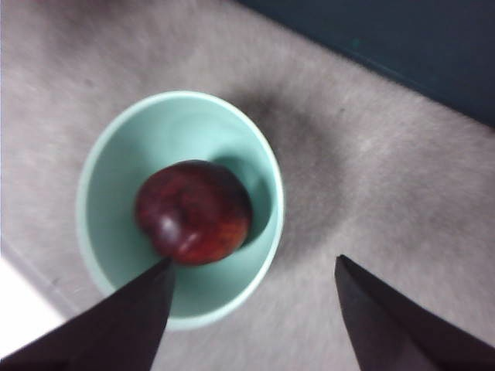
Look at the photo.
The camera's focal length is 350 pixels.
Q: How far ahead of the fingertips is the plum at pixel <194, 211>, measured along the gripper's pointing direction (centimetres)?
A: Roughly 6 cm.
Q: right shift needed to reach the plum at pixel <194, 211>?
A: Nope.
